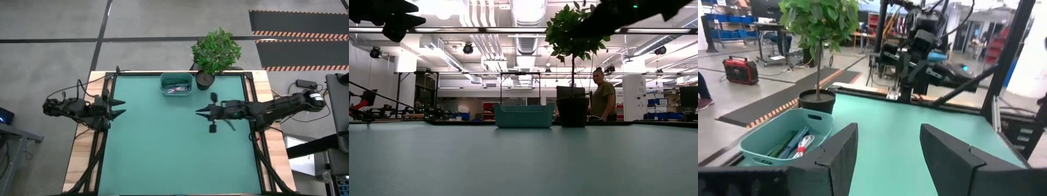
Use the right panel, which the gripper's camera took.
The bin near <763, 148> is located 0.444 m from the end effector's fingertips.
